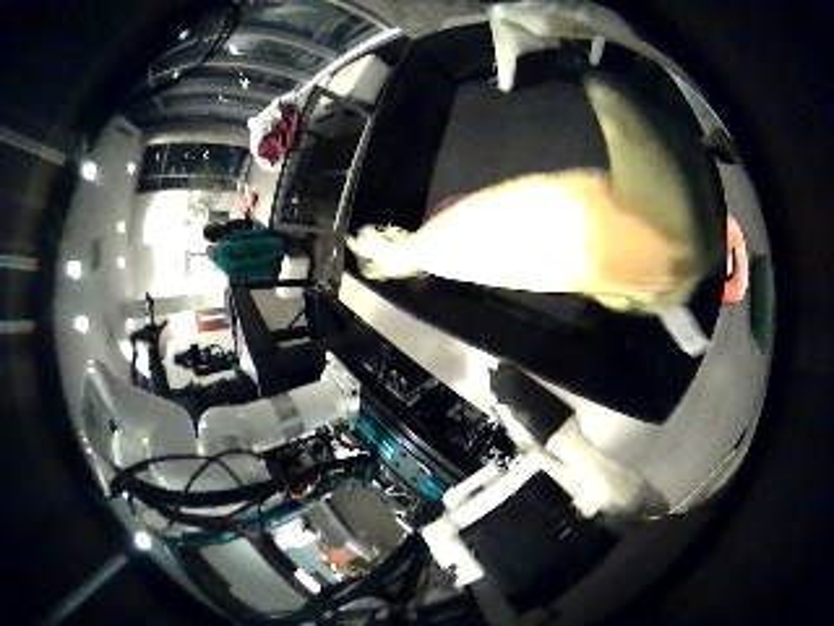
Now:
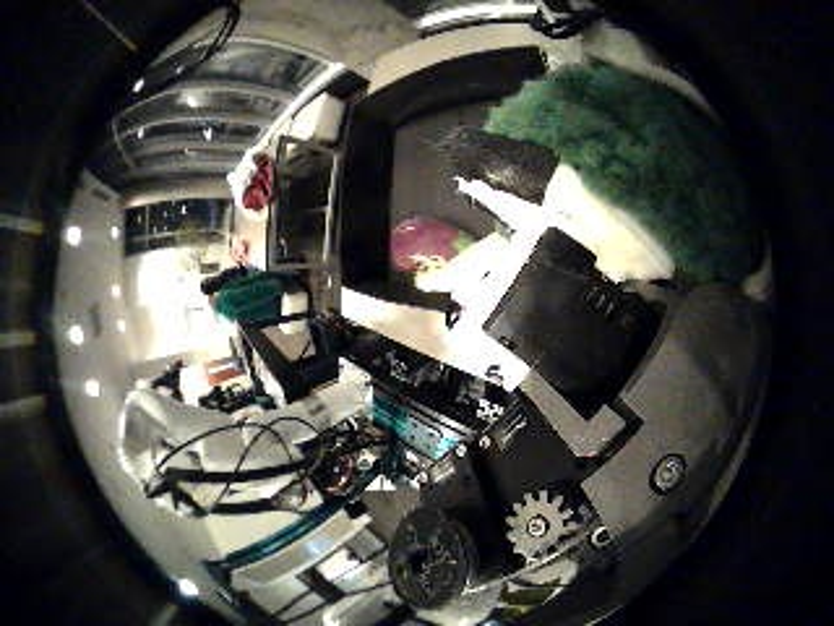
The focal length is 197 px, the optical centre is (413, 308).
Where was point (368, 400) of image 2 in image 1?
[353, 409]
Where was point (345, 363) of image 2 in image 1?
[332, 359]
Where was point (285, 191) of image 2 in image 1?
[307, 148]
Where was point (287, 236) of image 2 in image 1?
[301, 195]
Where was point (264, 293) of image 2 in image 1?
[264, 251]
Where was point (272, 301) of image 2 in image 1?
[271, 261]
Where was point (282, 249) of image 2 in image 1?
[293, 208]
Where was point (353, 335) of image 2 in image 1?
[350, 318]
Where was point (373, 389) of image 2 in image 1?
[361, 401]
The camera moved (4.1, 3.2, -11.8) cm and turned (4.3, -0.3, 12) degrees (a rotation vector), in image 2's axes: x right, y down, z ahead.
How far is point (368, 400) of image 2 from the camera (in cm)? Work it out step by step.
Match in image 1: (353, 409)
Lens distortion: too large to triangulate
Depth by eye: about 50.3 cm
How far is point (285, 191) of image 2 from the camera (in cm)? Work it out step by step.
Match in image 1: (307, 148)
Lens distortion: too large to triangulate
Depth by eye: about 209.0 cm
